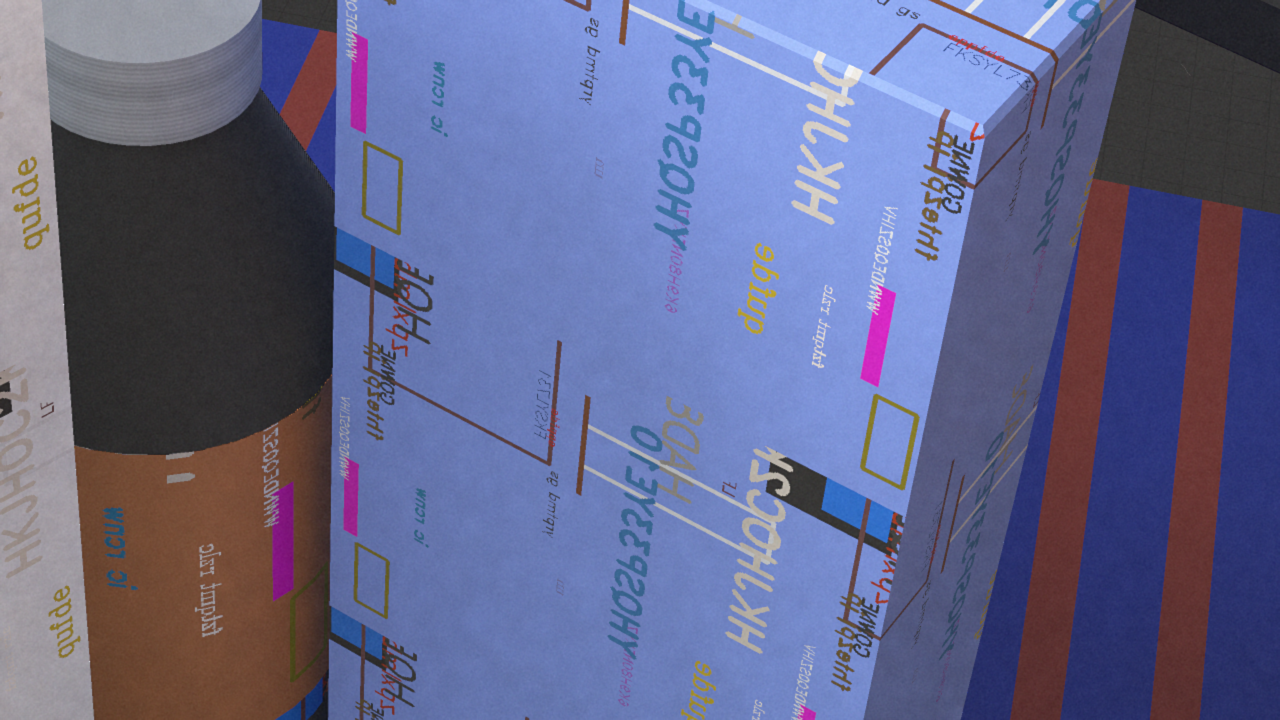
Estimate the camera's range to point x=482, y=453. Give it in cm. 37.6
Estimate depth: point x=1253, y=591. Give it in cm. 49.9
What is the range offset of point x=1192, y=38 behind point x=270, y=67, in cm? 121.8
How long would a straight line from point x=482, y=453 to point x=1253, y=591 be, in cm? 17.7
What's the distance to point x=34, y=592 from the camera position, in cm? 33.6
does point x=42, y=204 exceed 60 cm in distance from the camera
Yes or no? No.
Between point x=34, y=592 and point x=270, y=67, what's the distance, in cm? 25.8
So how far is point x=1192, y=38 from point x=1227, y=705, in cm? 136.3
